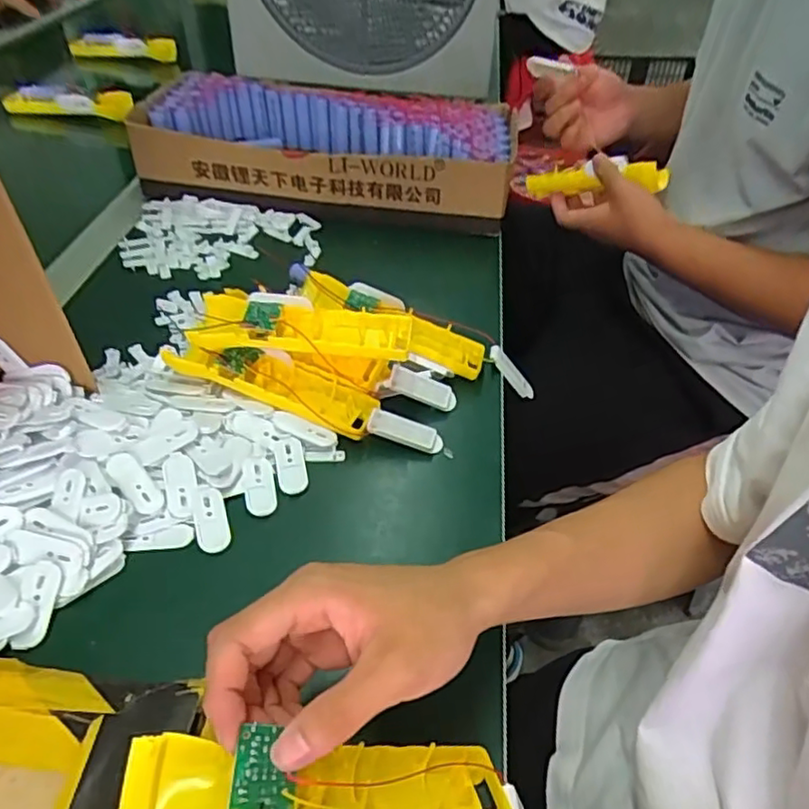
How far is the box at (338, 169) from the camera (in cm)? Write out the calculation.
Edge pixels: (127, 125), (512, 164)
Physical span: about 46.9 cm
Span in the image = sqrt((512 - 127)^2 + (164 - 125)^2) = 387 px
Focal length: about 640 px
Distance = focal length * physical span / span in the image = 640 * 46.9 / 387 = 77.6 cm
